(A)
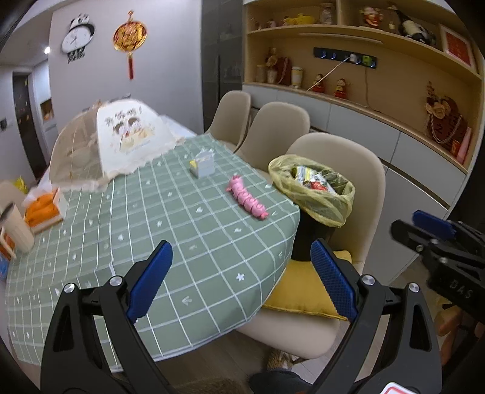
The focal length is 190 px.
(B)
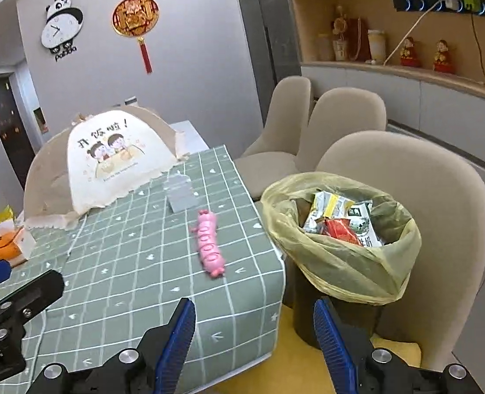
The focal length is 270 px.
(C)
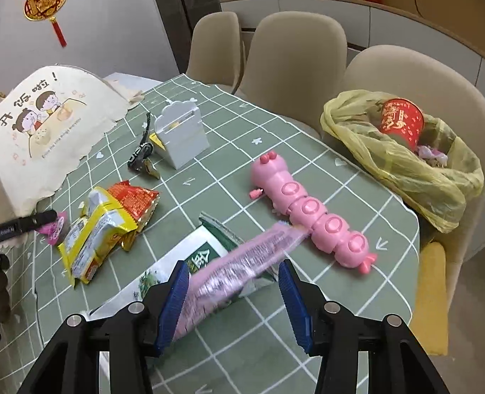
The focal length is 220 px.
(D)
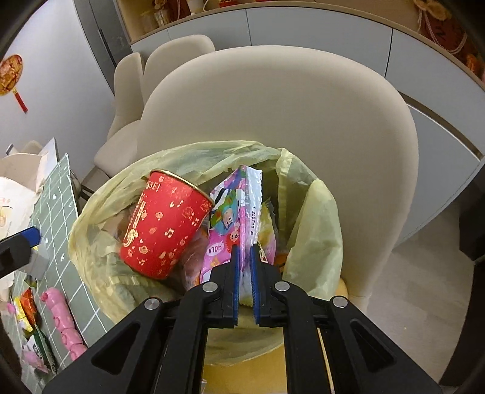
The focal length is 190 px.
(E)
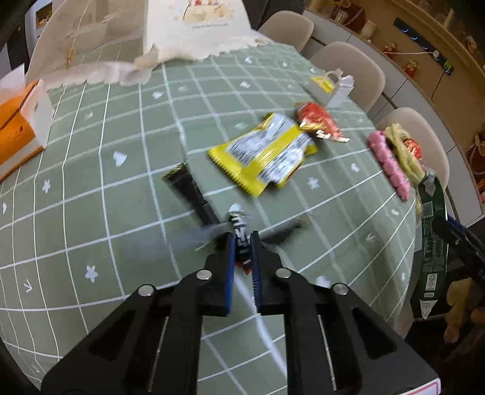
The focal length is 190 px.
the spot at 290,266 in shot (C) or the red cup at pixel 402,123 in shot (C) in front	spot at 290,266 in shot (C)
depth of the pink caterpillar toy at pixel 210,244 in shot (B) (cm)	42.3
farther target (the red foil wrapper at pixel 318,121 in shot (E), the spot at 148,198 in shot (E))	red foil wrapper at pixel 318,121 in shot (E)
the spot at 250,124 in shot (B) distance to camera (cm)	244.1
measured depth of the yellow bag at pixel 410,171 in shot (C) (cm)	18.6
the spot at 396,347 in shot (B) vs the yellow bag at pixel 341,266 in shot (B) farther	spot at 396,347 in shot (B)
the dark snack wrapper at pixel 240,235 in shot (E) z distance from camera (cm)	12.2
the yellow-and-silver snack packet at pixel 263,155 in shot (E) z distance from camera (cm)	18.0
